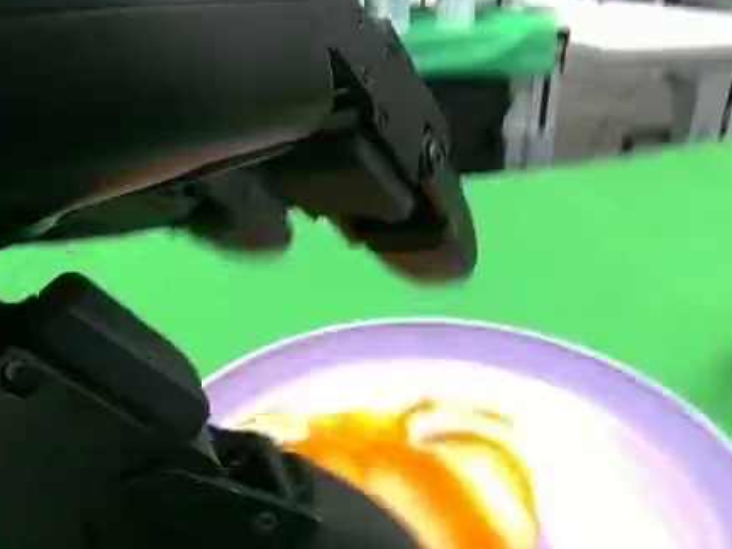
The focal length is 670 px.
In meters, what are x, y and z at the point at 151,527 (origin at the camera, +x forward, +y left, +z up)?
(0.089, 0.029, -0.035)

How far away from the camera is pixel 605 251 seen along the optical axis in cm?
43.1

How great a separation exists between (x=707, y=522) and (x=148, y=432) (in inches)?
7.40

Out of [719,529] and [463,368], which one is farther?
[463,368]

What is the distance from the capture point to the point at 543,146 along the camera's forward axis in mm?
950

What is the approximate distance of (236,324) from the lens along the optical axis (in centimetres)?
35.5

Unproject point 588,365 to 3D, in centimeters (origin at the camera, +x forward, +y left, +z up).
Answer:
(26.8, -8.9, -3.7)

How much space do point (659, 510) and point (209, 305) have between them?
0.822 feet

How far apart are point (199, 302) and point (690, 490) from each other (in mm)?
265

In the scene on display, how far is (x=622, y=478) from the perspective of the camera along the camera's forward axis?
23.1cm

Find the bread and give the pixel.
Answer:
(456, 509)

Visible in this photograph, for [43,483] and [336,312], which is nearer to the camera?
[43,483]

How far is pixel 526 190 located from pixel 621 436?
321mm

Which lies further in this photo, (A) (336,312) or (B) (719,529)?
(A) (336,312)

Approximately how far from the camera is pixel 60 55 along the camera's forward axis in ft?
0.202

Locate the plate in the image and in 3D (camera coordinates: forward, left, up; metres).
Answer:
(676, 526), at (0.209, -0.098, -0.080)

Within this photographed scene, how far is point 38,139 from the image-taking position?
0.061 meters

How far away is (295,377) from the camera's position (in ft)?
0.905

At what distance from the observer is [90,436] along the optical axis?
0.083m
